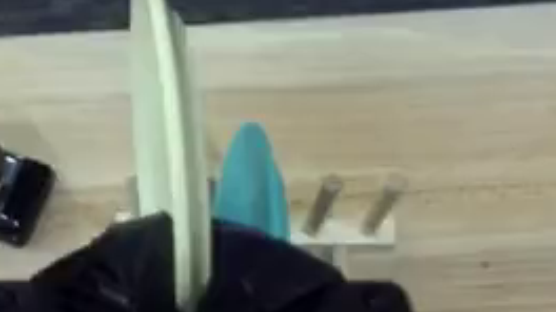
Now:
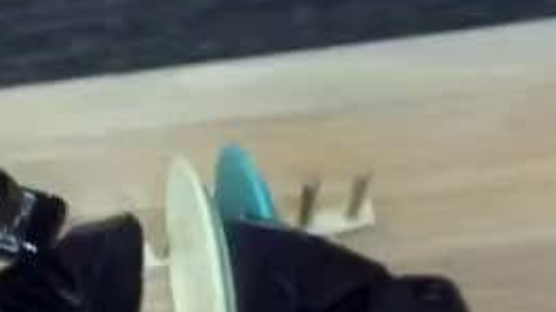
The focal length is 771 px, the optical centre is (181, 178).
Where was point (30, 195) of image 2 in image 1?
[14, 160]
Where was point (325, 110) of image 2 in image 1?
[351, 84]
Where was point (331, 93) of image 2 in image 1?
[358, 65]
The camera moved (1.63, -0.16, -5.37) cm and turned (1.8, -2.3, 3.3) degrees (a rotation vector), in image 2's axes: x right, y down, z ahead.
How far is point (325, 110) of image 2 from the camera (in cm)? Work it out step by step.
Same point in image 1: (351, 84)
Lens distortion: small
Without the rotation = (351, 84) rotated by (-1.8, 2.3, -3.3) degrees = (378, 97)
Shift in x = 378 - 325 = 53 px
Pixels from centre = 378 - 181 = 197 px
Depth = (focal length · move right - pixels from centre · move ahead) / shift = (771 · 1.63 - 197 · (-5.37)) / 53 = (1256.73 - (-1057.89)) / 53 = 2314.62 / 53 = 43.7 cm
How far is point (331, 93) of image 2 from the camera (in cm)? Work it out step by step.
Same point in image 1: (358, 65)
Lens distortion: small
Without the rotation = (358, 65) rotated by (-1.8, 2.3, -3.3) degrees = (384, 78)
Shift in x = 384 - 331 = 53 px
Pixels from centre = 384 - 181 = 203 px
Depth = (focal length · move right - pixels from centre · move ahead) / shift = (771 · 1.63 - 203 · (-5.37)) / 53 = (1256.73 - (-1090.11)) / 53 = 2346.84 / 53 = 44.3 cm
